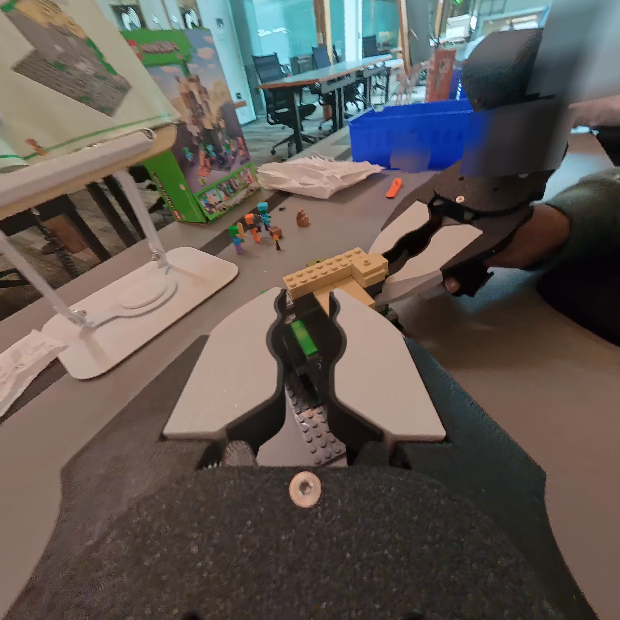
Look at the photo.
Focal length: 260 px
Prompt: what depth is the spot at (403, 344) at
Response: 9.1 cm

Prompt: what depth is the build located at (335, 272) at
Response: 18.4 cm

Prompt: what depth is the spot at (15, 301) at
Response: 169.5 cm

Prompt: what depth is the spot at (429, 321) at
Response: 26.9 cm

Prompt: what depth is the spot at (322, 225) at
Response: 45.2 cm

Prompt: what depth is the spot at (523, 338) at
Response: 24.1 cm

